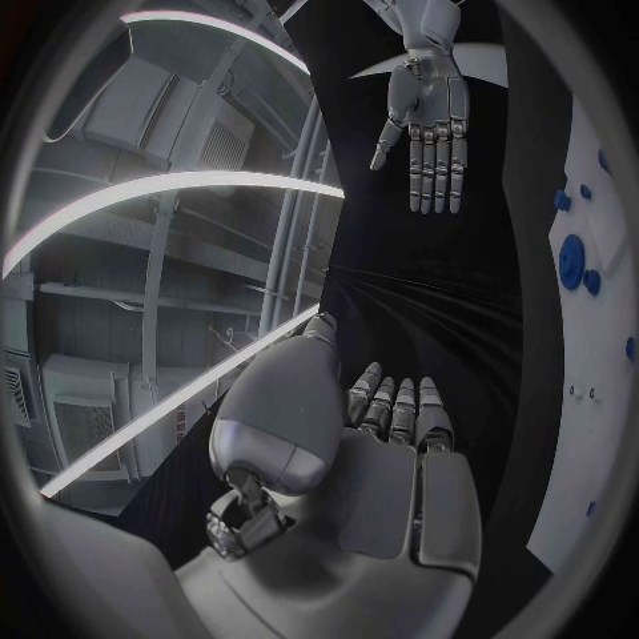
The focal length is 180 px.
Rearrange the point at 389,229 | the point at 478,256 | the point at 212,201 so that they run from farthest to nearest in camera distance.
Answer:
1. the point at 212,201
2. the point at 389,229
3. the point at 478,256

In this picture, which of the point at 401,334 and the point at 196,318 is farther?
the point at 196,318

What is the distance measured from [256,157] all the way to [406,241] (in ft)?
7.488

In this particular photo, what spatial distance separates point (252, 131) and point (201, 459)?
9.571 feet

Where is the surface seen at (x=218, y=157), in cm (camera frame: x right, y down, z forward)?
(-127.8, -161.3, 167.4)

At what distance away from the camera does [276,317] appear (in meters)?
2.293

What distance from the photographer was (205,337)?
216.4 centimetres

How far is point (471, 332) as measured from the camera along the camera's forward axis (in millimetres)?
693

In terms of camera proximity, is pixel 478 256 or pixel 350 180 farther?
pixel 350 180

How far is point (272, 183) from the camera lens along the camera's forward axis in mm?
1442

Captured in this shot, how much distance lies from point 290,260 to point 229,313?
997mm

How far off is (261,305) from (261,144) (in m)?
1.898

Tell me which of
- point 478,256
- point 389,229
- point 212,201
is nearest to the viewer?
point 478,256

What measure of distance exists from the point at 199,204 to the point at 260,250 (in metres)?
0.920

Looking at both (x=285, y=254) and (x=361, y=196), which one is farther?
(x=285, y=254)

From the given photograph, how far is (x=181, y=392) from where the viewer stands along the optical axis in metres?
1.142

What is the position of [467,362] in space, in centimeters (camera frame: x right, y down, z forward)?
(62.9, 14.4, 63.1)

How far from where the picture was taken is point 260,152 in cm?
207.2

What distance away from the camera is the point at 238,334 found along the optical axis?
229.5cm

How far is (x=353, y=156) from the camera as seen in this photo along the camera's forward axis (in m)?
1.139

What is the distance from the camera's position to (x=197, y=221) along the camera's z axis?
1.630 metres

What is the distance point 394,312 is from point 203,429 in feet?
3.694

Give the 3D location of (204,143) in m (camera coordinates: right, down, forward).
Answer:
(-1.406, -1.694, 1.481)
